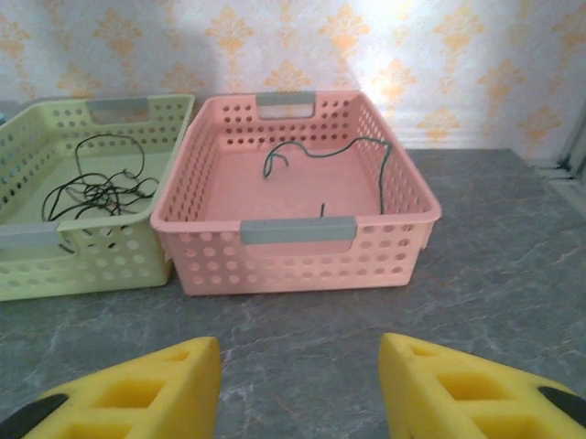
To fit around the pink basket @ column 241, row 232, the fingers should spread 20.8 centimetres.
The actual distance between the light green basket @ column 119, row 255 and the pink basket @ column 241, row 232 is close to 11.1 centimetres.
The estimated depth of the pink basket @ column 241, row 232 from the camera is 24.2 centimetres.
